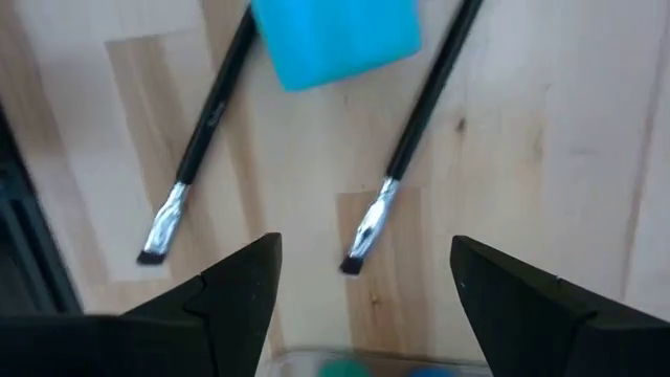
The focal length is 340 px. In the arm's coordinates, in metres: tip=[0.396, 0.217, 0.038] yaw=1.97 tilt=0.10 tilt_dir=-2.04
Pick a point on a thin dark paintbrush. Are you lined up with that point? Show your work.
Thin dark paintbrush: pixel (371, 226)
Where the gripper would land: (365, 203)
Error right in the image ≈ 0.003 m
Error up in the image ≈ -0.011 m
Image right, in the arm's axes = (cos(yaw), sin(yaw)) = (cos(1.97), sin(1.97)) = (-0.389, 0.921)
Image up, in the arm's axes = (-sin(yaw), cos(yaw)) = (-0.921, -0.389)
Move = error right × image right + error up × image up = 0.003 × (-0.389, 0.921) + (-0.011) × (-0.921, -0.389) = (0.009, 0.007) m
Goal = tip + move = (0.396, 0.217) + (0.009, 0.007) = (0.405, 0.224) m
Length of the move = √(0.009² + 0.007²) = 0.011 m
Lined up (within 0.02 m)? 0.011 < 0.02, so yes
